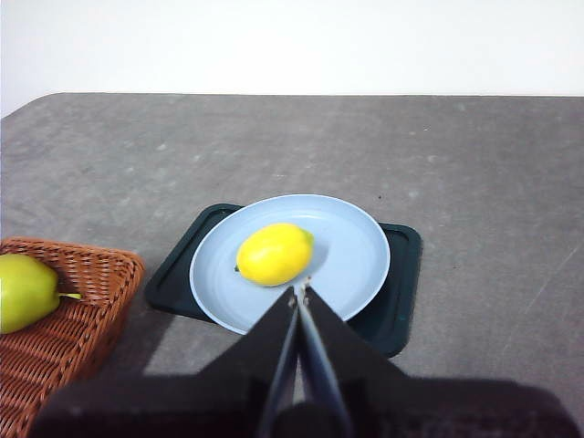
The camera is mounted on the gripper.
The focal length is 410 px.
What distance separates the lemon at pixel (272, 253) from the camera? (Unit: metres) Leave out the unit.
0.380
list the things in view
lemon, plate, tray, basket, green fruit, gripper
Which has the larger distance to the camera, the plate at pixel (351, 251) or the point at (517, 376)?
plate at pixel (351, 251)
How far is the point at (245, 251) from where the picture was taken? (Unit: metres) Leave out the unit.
0.388
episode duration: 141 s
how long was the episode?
The episode lasted 141 s.
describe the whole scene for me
A yellow lemon sits on a light-blue plate, which rests on a dark tray on a grey tabletop. At the left edge there's a brown woven basket with a yellow-green fruit in it. The dark gripper comes in from the bottom of the frame.
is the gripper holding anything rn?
nothing that I can see
